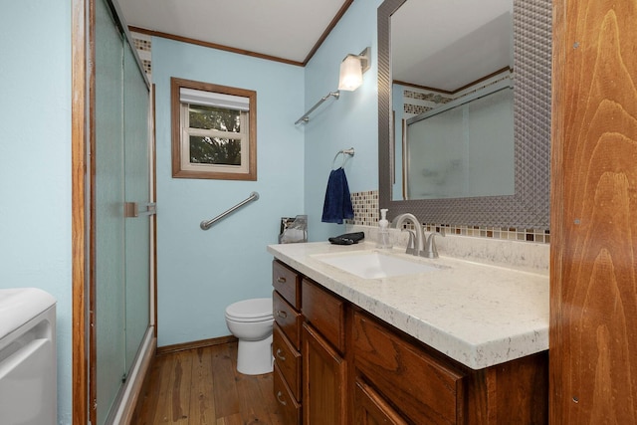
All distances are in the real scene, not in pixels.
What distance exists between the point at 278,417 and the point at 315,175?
1.53 metres

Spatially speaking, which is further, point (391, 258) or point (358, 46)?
point (358, 46)

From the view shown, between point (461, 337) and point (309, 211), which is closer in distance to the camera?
point (461, 337)

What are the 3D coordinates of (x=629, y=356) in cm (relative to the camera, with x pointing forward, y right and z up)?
(35, 38, -18)

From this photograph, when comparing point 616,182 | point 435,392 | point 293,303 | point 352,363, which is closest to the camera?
point 616,182

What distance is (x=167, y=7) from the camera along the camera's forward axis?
177 centimetres

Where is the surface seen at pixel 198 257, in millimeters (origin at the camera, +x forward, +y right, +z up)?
(2113, -885, -331)

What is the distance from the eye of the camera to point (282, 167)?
2.35 metres

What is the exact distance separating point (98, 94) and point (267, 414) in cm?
157

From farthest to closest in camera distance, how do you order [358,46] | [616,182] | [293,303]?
[358,46] → [293,303] → [616,182]

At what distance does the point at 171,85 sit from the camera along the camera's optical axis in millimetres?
2037

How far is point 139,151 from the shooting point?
5.58 feet

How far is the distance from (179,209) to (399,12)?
180 cm

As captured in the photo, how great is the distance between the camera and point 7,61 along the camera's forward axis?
81 centimetres

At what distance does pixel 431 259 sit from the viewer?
1055 mm

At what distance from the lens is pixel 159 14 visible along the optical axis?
182cm

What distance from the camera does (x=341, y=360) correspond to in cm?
78

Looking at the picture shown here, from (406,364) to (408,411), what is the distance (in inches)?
3.4

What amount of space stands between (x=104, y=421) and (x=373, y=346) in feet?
3.66

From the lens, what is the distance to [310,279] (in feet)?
3.27

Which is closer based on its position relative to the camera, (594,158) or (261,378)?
(594,158)

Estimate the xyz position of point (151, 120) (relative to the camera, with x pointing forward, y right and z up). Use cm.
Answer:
(197, -115, 63)

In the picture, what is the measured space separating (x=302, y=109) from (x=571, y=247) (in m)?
2.27
